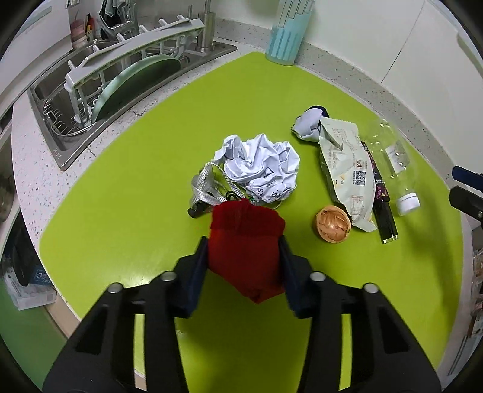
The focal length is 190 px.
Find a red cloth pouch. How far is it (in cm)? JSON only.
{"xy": [246, 241], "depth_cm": 9.5}
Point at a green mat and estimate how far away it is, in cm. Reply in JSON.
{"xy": [120, 181], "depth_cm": 14.8}
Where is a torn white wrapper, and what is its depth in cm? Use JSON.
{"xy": [347, 172], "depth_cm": 15.0}
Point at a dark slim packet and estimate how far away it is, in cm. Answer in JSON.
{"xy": [383, 208], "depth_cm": 16.1}
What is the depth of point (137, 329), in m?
0.097
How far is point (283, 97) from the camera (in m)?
0.238
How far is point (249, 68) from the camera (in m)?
0.268
